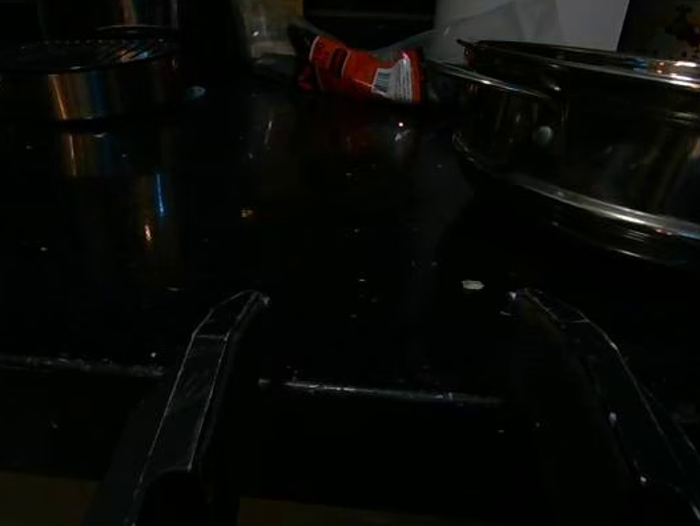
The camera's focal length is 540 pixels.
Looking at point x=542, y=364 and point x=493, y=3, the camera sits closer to point x=542, y=364.
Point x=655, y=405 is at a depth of 74 mm.
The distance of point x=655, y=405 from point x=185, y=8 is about 456 mm.
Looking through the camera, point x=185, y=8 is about 430 mm away.
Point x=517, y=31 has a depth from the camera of 352 mm.
